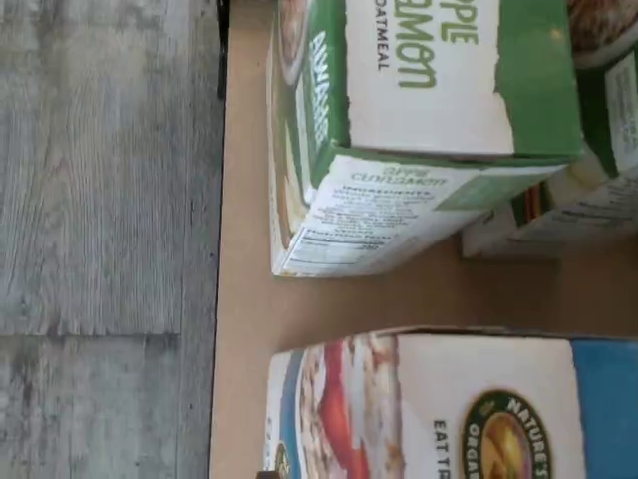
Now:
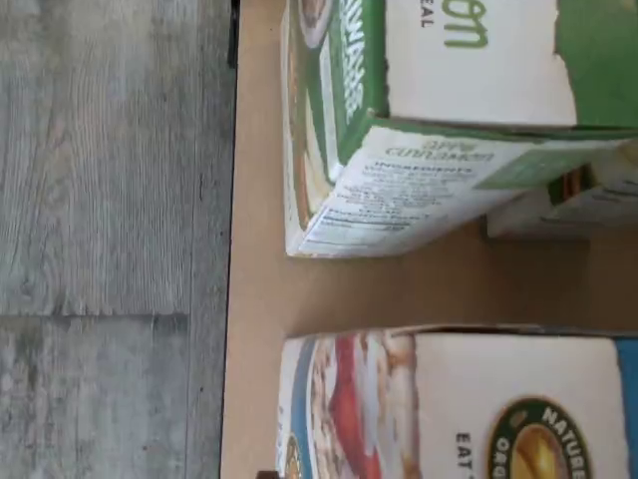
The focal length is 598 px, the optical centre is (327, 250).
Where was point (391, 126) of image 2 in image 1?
[352, 154]
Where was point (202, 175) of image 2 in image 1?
[193, 200]
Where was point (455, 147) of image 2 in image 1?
[410, 172]
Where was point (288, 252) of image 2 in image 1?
[274, 272]
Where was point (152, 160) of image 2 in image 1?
[145, 186]
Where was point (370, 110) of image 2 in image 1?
[333, 140]
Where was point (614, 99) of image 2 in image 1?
[547, 130]
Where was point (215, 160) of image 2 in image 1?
[206, 186]
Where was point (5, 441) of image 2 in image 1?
[1, 458]
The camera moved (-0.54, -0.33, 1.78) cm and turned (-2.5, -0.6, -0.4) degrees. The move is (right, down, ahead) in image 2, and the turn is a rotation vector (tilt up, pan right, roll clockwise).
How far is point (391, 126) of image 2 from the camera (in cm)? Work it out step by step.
In image 1: (352, 154)
Lens distortion: small
With the camera's turn undone = (352, 154) rotated by (2.5, 0.6, 0.4) degrees = (359, 127)
Shift in x = 359 − 391 = -32 px
Pixels from centre = 359 − 327 = 32 px
Depth = (focal length × move right − pixels from centre × move ahead) / shift = (598 × (-0.54) − 32 × 1.78) / (-32) = (-322.92 − 56.96) / (-32) = -379.88 / (-32) = 11.9 cm
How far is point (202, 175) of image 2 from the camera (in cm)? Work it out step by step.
In image 1: (193, 200)
Lens distortion: small
With the camera's turn undone = (193, 200) rotated by (2.5, 0.6, 0.4) degrees = (199, 173)
Shift in x = 199 − 202 = -3 px, too small to triangulate
Estimated depth ≈ 40.2 cm
